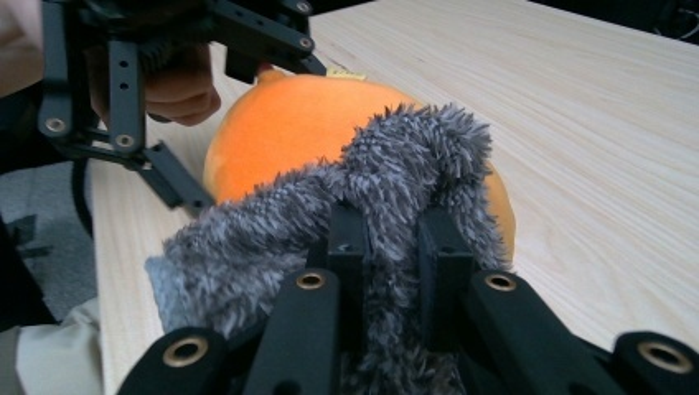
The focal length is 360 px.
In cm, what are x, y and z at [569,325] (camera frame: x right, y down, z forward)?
(11.0, 6.3, 17.7)

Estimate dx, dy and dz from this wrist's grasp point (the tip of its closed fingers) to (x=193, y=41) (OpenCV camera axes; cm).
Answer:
(-8.3, -8.3, 5.8)

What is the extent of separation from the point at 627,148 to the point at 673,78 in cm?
14.6

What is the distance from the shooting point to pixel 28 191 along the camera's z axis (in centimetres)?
133.7

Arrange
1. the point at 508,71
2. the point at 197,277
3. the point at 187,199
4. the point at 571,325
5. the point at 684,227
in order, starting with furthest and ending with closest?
the point at 508,71, the point at 684,227, the point at 571,325, the point at 187,199, the point at 197,277

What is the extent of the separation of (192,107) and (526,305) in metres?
0.195

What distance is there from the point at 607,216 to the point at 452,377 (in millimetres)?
202

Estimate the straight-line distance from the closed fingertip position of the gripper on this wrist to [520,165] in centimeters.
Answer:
19.6

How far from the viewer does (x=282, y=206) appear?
0.088 metres

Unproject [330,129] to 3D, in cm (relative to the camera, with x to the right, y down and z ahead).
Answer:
(-0.6, -2.2, 11.5)

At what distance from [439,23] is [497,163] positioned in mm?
302

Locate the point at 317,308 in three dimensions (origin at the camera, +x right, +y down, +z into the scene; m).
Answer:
(-0.005, 0.019, 0.061)

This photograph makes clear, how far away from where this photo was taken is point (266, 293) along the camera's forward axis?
0.082 meters

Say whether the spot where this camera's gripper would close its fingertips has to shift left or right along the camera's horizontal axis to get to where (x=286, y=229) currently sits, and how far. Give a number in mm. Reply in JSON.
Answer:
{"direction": "left", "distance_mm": 24}

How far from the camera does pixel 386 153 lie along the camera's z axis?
8.6 centimetres

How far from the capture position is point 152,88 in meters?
0.178

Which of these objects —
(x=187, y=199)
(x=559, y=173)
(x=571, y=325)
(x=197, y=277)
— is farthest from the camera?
(x=559, y=173)

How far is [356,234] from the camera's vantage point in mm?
76

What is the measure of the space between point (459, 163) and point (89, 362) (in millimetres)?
310

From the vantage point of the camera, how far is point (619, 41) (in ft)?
1.338

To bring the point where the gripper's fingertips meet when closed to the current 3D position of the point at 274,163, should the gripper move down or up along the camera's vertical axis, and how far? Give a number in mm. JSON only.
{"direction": "up", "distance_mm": 20}

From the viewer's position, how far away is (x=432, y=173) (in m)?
0.088

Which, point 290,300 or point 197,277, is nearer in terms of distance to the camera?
point 290,300

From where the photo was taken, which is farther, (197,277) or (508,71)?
(508,71)

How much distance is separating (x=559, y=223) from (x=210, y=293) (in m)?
0.217

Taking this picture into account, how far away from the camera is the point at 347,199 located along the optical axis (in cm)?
8.6
